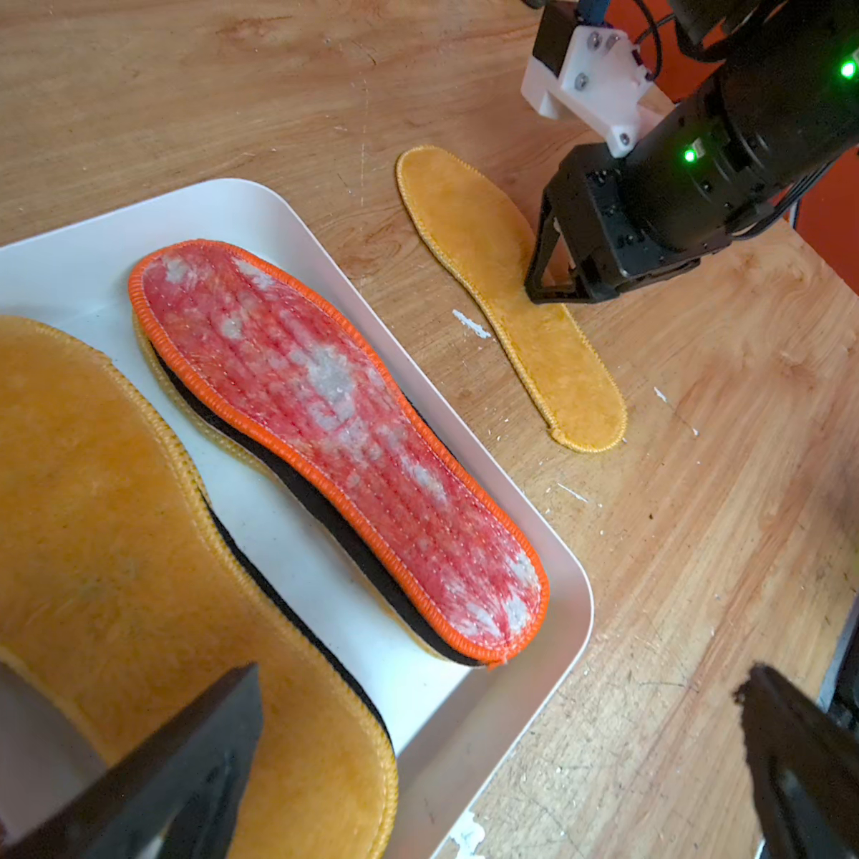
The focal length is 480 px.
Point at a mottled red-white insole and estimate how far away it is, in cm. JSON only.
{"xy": [334, 447], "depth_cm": 21.2}
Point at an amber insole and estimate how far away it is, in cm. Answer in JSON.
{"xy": [45, 505], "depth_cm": 16.4}
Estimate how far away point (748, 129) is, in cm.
19.6
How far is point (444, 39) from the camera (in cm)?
40.6
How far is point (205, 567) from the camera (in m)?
0.17
